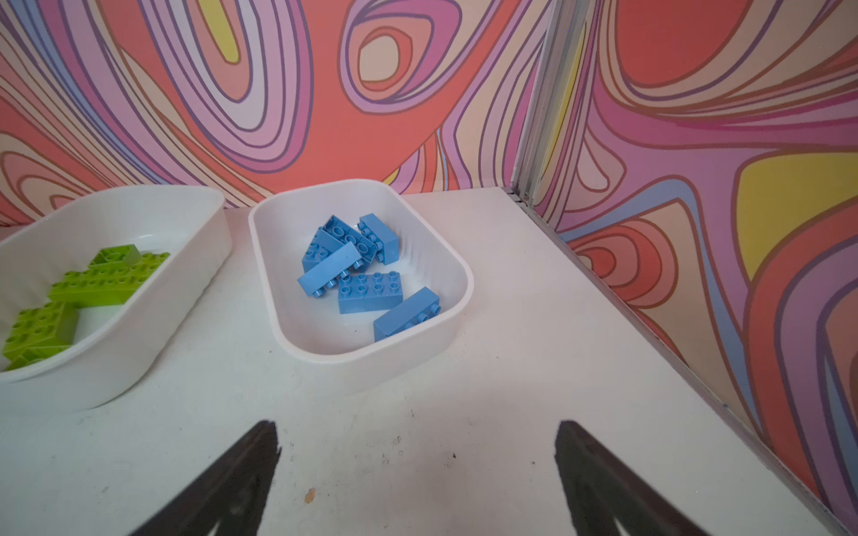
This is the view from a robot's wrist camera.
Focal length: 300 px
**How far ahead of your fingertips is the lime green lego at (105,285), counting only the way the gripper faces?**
20.1 cm

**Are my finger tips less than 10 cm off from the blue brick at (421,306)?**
no

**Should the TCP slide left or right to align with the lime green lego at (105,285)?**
left

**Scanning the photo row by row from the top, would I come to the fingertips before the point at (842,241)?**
no

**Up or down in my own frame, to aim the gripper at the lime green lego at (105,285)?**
down

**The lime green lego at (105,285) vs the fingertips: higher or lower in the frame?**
higher

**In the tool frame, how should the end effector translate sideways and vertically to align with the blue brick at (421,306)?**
right 1.1 cm and down 6.4 cm

